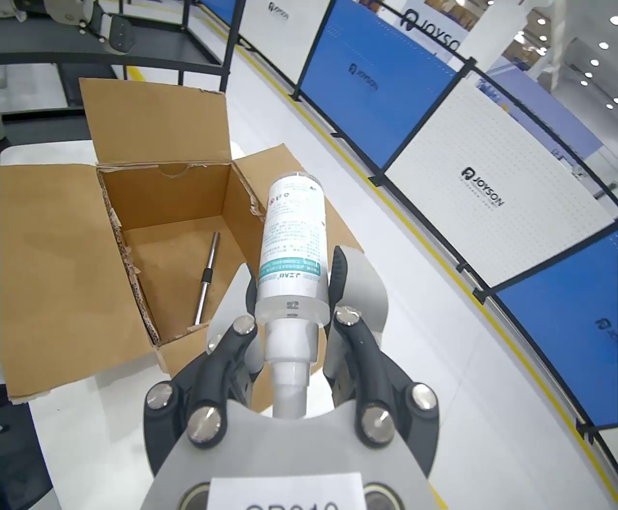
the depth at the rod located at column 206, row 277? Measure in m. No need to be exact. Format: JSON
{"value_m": 0.47}

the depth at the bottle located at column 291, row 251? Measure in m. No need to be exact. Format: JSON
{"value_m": 0.11}

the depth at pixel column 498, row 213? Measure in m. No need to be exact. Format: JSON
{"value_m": 1.79}

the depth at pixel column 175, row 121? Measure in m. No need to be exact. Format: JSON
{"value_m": 0.39}

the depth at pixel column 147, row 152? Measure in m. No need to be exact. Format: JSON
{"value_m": 0.38}

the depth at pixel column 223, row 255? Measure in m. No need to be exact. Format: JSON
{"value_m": 0.52}

